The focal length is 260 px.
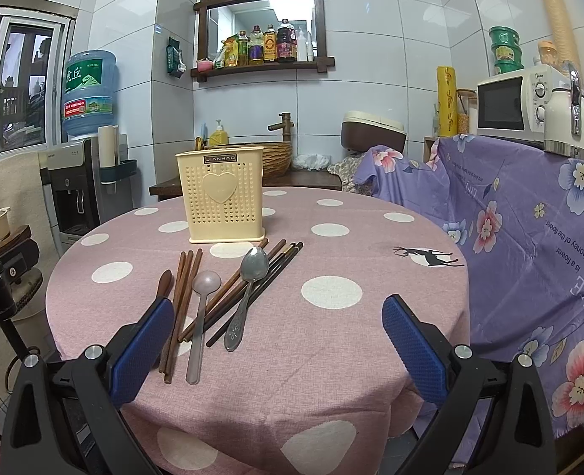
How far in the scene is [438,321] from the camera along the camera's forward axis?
230 mm

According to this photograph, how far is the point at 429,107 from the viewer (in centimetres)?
112.1

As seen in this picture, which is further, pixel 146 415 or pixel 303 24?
pixel 303 24

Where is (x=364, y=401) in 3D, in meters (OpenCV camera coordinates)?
(0.055, 0.122, 0.160)

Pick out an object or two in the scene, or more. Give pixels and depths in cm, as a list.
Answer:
- pink spoon [201, 322]: 23.4 cm
- metal spoon [249, 289]: 28.7 cm

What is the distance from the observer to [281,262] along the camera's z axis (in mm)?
357

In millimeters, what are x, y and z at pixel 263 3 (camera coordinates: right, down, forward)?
(-134, -1290, 984)

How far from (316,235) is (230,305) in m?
0.23

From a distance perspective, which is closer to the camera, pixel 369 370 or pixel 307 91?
pixel 369 370

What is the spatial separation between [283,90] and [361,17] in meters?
0.63

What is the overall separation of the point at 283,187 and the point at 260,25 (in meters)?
1.01

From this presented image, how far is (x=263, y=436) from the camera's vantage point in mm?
141

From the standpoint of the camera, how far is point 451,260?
347 mm

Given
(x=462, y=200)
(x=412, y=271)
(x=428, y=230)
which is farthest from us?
(x=462, y=200)

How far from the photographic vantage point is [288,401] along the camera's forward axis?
159mm

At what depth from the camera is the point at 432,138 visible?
1117mm

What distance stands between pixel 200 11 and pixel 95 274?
152.7cm

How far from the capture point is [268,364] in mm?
195
